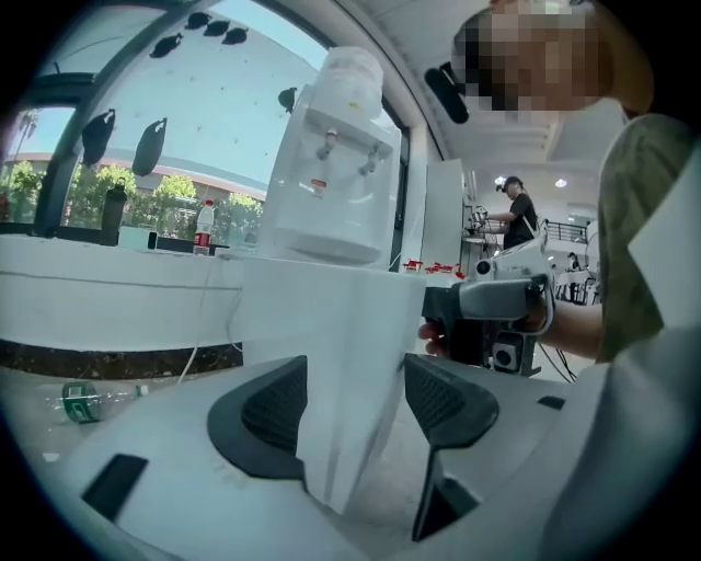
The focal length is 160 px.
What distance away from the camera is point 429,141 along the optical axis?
1816mm

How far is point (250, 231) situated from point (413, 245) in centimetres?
158.8

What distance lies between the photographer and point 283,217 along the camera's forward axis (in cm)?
28.5

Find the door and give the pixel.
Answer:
(351, 363)

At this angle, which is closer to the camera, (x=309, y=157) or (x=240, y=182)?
(x=309, y=157)

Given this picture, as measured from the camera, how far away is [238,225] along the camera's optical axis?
2.339 ft

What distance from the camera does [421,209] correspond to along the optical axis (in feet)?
5.722

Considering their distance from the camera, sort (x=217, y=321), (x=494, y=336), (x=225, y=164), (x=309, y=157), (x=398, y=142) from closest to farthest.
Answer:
(x=494, y=336) < (x=309, y=157) < (x=398, y=142) < (x=217, y=321) < (x=225, y=164)

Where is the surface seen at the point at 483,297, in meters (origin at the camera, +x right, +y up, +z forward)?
(0.087, -0.012, 0.094)

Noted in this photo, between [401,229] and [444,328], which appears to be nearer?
[444,328]

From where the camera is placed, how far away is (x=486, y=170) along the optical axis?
217.1 cm

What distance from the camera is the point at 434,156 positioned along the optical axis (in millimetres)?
1980

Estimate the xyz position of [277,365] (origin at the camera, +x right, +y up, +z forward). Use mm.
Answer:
(-37, -42, 71)

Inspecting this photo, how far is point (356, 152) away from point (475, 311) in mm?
440

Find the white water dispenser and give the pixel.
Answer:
(329, 163)

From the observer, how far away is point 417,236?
1759mm

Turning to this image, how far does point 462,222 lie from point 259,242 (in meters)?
1.945

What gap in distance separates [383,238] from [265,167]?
849 millimetres

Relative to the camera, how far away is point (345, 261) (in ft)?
1.107
